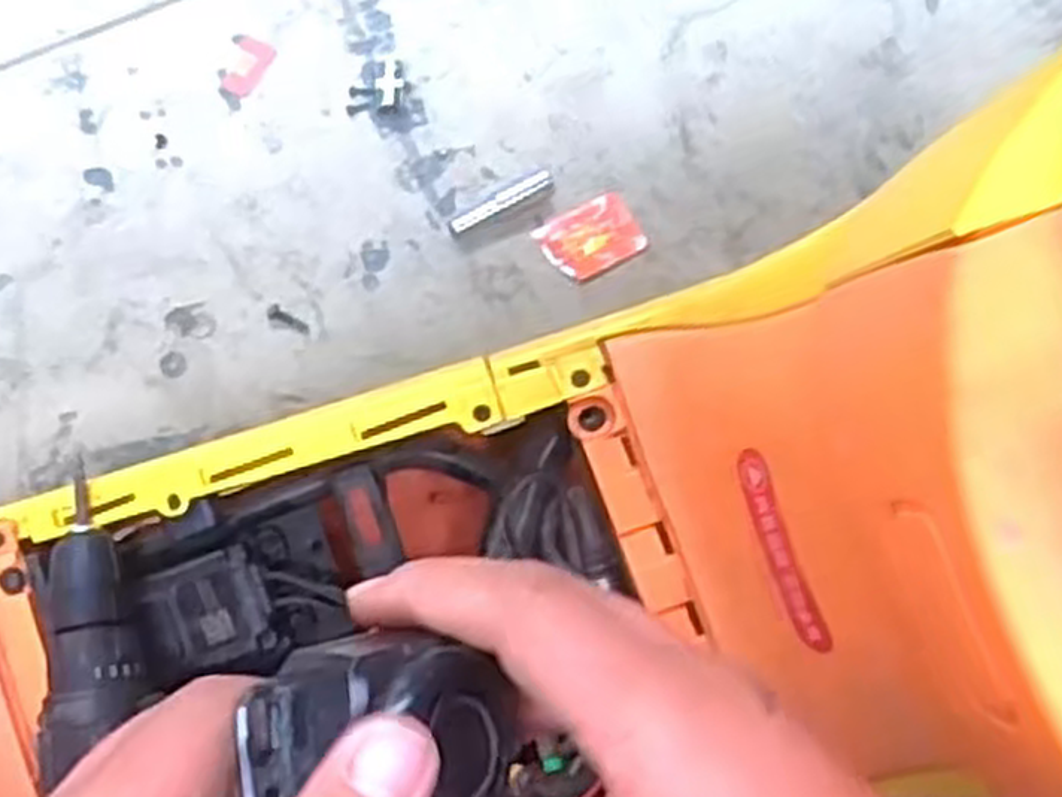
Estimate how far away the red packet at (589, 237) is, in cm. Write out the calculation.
Edges: (545, 258), (632, 213)
Physical size ≈ 6.9 cm
Apparent size = √((632 - 545)² + (258 - 213)²) = 98 px
Focal length ≈ 1160 px
Distance = focal length · physical size / apparent size = 1160 · 6.9 / 98 = 81.7 cm
